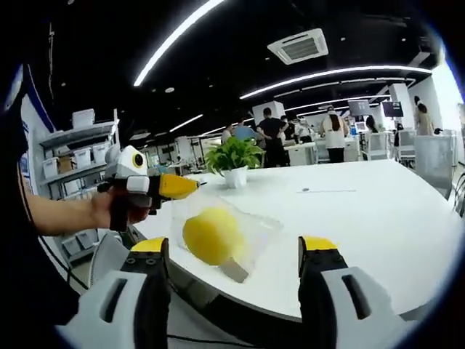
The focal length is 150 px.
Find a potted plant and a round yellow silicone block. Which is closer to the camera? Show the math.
Potted plant: pixel (229, 159), depth ≈ 91.1 cm
Round yellow silicone block: pixel (212, 235), depth ≈ 15.7 cm
Comparison: 15.7 < 91.1
Closer to the camera: round yellow silicone block
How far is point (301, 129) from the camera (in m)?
3.685
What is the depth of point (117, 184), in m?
0.179
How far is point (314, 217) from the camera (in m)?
0.438
